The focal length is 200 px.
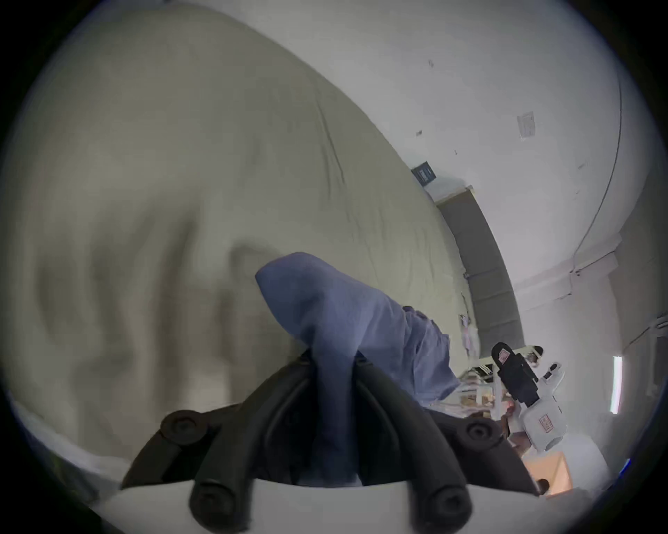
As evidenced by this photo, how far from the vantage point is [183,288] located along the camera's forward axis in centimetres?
10.1

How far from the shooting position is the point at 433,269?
0.584 m

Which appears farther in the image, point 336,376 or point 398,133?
point 398,133

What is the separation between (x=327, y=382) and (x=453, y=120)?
1.348 m

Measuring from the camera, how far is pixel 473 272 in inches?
39.58

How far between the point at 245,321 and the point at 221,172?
12.7 cm

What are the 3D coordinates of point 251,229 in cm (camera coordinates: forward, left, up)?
(15.4, 6.8, 3.2)

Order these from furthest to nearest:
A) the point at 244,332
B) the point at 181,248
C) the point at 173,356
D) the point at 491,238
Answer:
the point at 491,238
the point at 244,332
the point at 181,248
the point at 173,356

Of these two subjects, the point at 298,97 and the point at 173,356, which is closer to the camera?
the point at 173,356

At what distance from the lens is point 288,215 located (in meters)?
0.189

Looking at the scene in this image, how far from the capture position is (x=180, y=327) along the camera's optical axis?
3.65 inches

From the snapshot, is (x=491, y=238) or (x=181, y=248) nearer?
(x=181, y=248)

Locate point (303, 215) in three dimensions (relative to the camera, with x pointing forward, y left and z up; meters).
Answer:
(0.206, 0.033, 0.056)

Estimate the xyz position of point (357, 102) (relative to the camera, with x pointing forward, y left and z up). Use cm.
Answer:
(78.0, -12.1, 84.7)

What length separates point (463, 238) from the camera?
1.113 metres

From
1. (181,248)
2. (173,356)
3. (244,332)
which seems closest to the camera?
(173,356)

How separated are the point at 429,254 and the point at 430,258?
0.048ft

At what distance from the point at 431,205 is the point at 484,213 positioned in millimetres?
881

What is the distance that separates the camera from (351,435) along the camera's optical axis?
0.245ft

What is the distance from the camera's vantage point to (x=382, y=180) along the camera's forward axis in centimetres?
46.5

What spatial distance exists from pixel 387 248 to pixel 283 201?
22.0cm

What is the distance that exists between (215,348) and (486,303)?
124.4 centimetres

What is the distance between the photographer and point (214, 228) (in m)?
0.128
